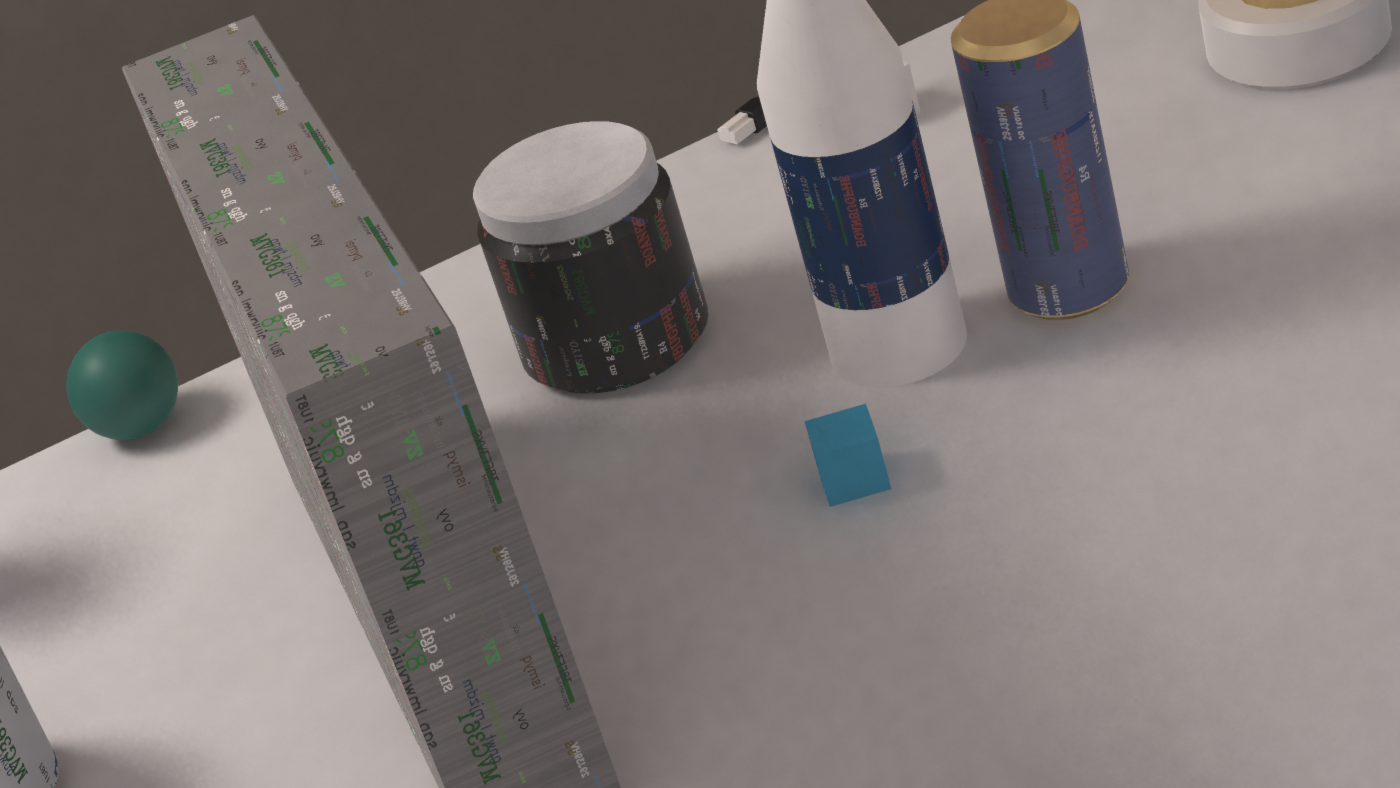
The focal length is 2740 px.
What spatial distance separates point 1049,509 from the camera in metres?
1.066

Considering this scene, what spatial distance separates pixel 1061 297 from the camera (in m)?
1.159

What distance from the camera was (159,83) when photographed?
1078 millimetres

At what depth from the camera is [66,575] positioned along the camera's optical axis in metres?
1.201

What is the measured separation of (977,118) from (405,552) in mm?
349

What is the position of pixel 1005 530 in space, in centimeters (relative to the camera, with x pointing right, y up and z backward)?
(11.8, -5.3, -106.2)

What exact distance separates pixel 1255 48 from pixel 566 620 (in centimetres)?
43.9

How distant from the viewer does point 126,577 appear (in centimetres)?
118.8

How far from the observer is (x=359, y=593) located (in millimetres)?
964

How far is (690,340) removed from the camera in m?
1.214

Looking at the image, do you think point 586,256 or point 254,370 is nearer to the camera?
point 254,370

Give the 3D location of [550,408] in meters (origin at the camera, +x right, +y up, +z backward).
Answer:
(-0.066, -0.006, -1.214)

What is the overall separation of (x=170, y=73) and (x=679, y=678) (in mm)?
312

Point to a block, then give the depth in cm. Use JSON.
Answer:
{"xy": [848, 455], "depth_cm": 109.1}

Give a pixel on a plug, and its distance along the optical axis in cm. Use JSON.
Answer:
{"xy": [744, 122], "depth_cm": 136.7}

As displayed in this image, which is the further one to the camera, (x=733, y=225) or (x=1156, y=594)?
(x=733, y=225)

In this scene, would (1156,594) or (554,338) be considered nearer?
(1156,594)

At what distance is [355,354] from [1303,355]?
0.425 metres

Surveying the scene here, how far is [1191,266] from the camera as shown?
3.870 ft
